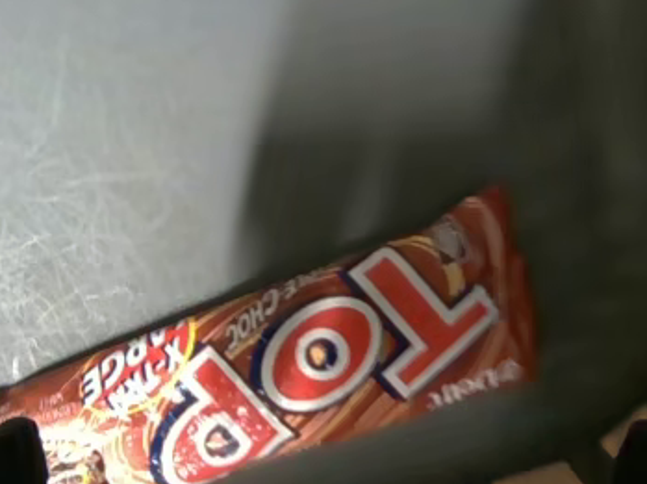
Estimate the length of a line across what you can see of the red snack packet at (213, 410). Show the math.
True size ≈ 4.1 cm
Endpoints: (180, 323), (235, 468)
Size in pixels = √((235 − 180)² + (468 − 323)²) = 155 px
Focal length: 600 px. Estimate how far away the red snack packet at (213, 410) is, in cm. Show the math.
Distance = focal length × true size ÷ size in pixels = 600 × 4.1 ÷ 155 = 15.9 cm
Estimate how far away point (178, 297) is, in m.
0.157
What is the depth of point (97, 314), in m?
0.156
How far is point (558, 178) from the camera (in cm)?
15.8
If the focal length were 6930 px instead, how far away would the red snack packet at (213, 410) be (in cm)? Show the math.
Distance = focal length × true size ÷ size in pixels = 6930 × 4.1 ÷ 155 = 183.3 cm
